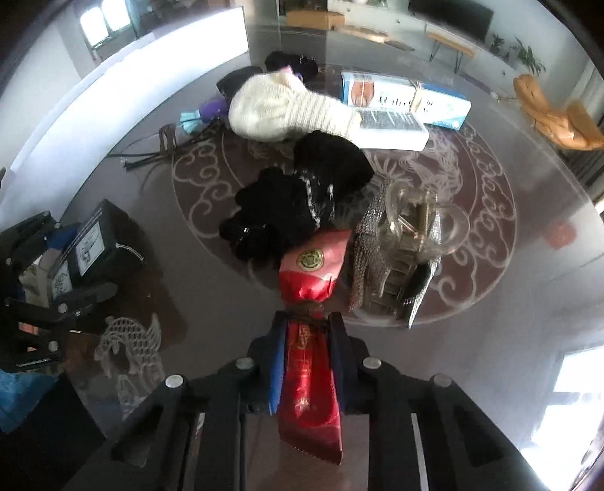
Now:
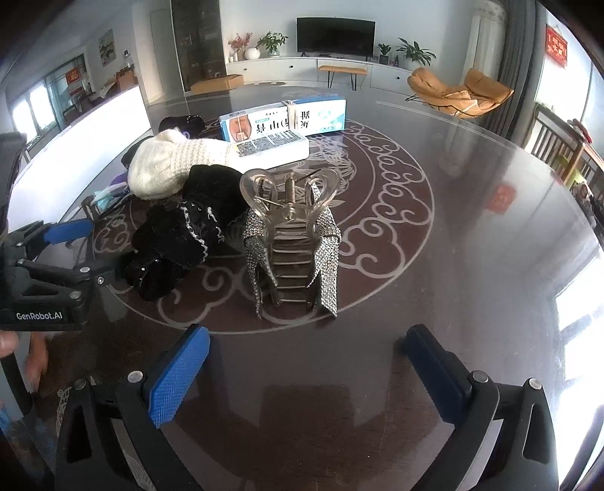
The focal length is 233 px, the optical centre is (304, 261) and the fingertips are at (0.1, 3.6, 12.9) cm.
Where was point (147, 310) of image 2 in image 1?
[233, 264]
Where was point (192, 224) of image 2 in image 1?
[313, 201]
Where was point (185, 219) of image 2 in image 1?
[307, 195]
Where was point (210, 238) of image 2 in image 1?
[323, 216]
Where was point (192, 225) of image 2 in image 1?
[313, 203]
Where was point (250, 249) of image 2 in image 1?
[363, 246]
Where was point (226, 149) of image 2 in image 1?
[350, 118]
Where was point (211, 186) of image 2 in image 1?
[335, 162]
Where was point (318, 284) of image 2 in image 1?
[407, 299]
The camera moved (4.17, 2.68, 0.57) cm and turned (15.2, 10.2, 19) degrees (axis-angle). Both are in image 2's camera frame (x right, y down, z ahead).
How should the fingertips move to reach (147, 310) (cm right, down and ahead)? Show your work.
Match in image 1: (233, 264)
Lens distortion: too large to triangulate
Estimated depth: about 12.7 cm
Right of the camera: about -10.5 cm
Down from the camera: about 3.3 cm
Offset = (right, down, depth) - fingertips = (-10.5, 3.3, 12.7) - (0.1, 3.6, 12.9) = (-10.6, -0.3, -0.2) cm
Would closing now pinch that exact spot? no
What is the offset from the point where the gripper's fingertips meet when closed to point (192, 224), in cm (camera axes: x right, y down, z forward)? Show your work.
Match in image 1: (313, 201)
Lens distortion: too large to triangulate
Estimated depth: about 12.3 cm
Right of the camera: about -6.5 cm
Down from the camera: about -2.1 cm
Offset = (right, down, depth) - fingertips = (-6.5, -2.1, 12.3) - (0.1, 3.6, 12.9) = (-6.6, -5.7, -0.6) cm
Would closing now pinch that exact spot? no
